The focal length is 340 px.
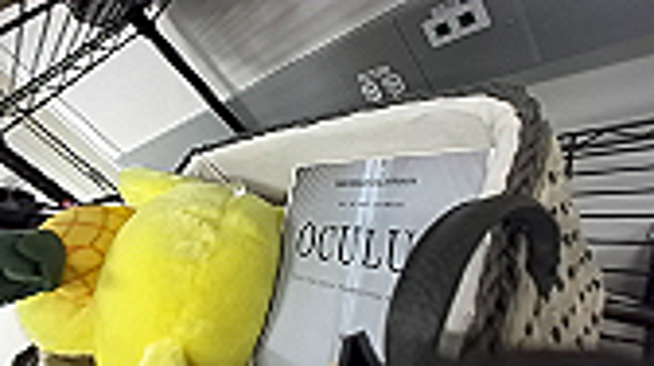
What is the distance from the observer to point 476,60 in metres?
0.402

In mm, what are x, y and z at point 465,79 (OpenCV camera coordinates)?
(186, -134, 428)

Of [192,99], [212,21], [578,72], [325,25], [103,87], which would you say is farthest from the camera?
[103,87]

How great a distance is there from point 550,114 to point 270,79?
17.30 inches

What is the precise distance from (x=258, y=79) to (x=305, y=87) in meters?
0.151

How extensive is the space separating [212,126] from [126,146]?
0.593m

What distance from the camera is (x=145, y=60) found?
31.68 inches

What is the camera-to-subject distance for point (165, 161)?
3.732ft

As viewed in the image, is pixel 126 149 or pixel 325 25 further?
pixel 126 149

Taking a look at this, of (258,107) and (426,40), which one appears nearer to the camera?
(426,40)

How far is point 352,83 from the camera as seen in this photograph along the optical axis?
1.713 ft

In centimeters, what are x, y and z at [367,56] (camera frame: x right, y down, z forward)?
(7.0, -18.1, 47.4)

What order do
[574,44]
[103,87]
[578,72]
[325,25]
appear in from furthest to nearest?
[103,87], [325,25], [578,72], [574,44]

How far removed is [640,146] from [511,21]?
22.5 cm

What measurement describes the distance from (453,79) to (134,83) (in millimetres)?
820

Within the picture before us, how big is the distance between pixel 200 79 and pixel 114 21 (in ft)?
0.561

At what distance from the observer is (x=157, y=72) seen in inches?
31.93

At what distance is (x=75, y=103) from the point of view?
117.9 cm

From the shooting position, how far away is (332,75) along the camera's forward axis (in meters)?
0.532

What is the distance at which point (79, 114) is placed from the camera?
1.236m

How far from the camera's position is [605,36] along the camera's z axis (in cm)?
32.5

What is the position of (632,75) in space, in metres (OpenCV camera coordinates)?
(0.350, -0.123, 0.374)

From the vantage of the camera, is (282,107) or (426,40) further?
(282,107)
